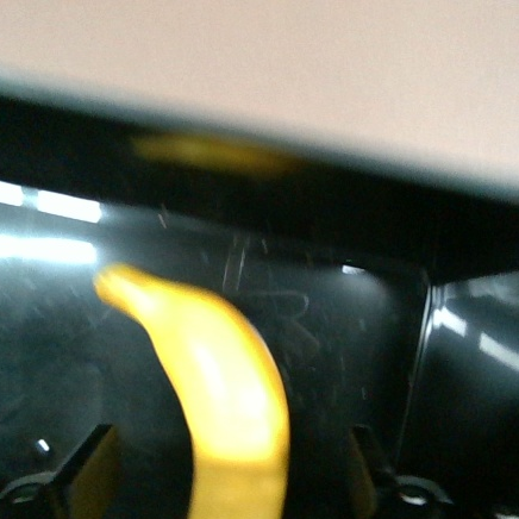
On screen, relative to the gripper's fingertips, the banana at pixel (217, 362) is higher.
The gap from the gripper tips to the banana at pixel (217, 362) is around 0.039 m.
